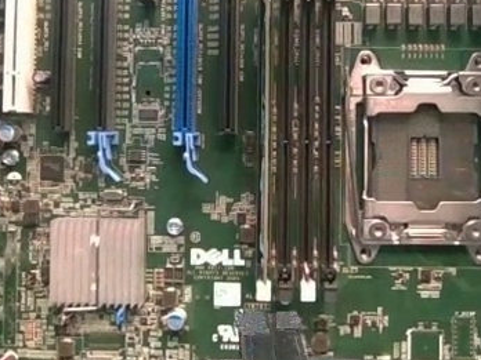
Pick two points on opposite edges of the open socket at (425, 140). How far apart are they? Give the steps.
True size ~ 8.4 cm
Edge pixels: (425, 71), (425, 244)
Apparent size = 244 - 71 = 173 px
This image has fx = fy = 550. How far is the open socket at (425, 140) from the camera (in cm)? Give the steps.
Depth = focal length * true size / apparent size = 550 * 8.4 / 173 = 26.7 cm
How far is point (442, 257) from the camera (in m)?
0.266
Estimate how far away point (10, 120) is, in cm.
27.3
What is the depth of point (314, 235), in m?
0.264
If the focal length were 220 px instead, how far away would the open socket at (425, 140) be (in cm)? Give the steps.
Depth = focal length * true size / apparent size = 220 * 8.4 / 173 = 10.7 cm
